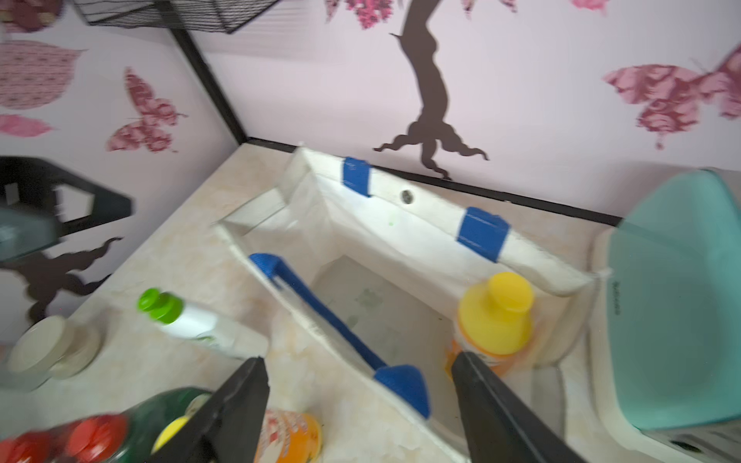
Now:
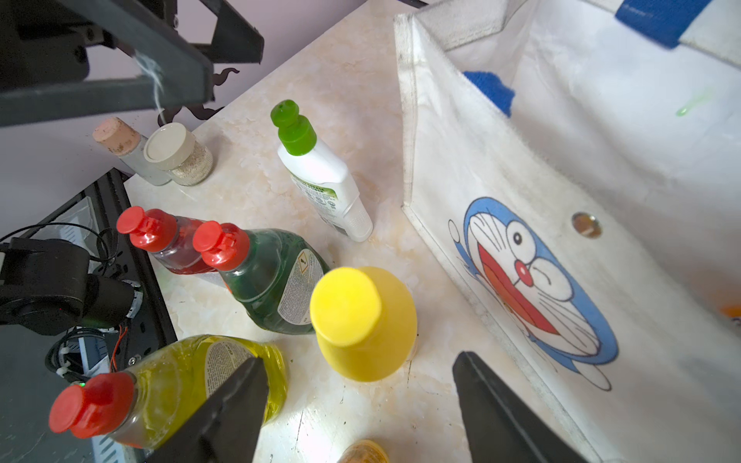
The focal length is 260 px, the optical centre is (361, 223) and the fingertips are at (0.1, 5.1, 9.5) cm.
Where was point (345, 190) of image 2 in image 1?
[222, 331]
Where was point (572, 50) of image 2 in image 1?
[337, 197]
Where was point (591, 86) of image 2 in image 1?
[355, 213]
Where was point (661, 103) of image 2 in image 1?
[382, 220]
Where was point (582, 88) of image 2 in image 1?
[353, 214]
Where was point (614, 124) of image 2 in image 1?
[374, 231]
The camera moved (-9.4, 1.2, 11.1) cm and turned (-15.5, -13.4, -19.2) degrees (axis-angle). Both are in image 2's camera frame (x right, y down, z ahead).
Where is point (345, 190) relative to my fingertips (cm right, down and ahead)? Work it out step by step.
Match in image 1: (222, 331)
Lens distortion: small
Without the rotation = (222, 331) rotated by (15.5, 13.4, 19.2) degrees = (284, 216)
Disparity in x = 284 - 345 = -61 px
Pixels from centre = 284 - 361 = -77 px
Depth = (focal length · move right - pixels from centre · move ahead) / disparity = (260 · (-9.4) - (-77) · 11.1) / (-61) = (-2444 - (-854.7)) / (-61) = -1589.3 / (-61) = 26.1 cm
Right of the camera ≈ -1.5 cm
Down from the camera ≈ -3.0 cm
Offset = (right, down, depth) - fingertips = (-1.5, -3.0, 26.1) - (0.1, 5.1, 9.5) = (-1.6, -8.1, 16.6) cm
If I closed now, would that point be between the fingertips? no
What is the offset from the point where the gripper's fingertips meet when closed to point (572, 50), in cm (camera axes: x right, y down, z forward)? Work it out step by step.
Match in image 1: (337, 197)
Lens distortion: small
Without the rotation = (337, 197) rotated by (15.5, 13.4, 19.2) degrees = (421, 126)
Disparity in x = 421 - 572 = -151 px
Pixels from centre = 421 - 361 = 60 px
Depth = (focal length · move right - pixels from centre · move ahead) / disparity = (260 · (-9.4) - 60 · 11.1) / (-151) = (-2444 - 666) / (-151) = -3110 / (-151) = 20.6 cm
Right of the camera ≈ 16.9 cm
Down from the camera ≈ -12.8 cm
Offset = (right, down, depth) - fingertips = (16.9, -12.8, 20.6) - (0.1, 5.1, 9.5) = (16.8, -17.9, 11.1) cm
If I closed now, would that point be between the fingertips? no
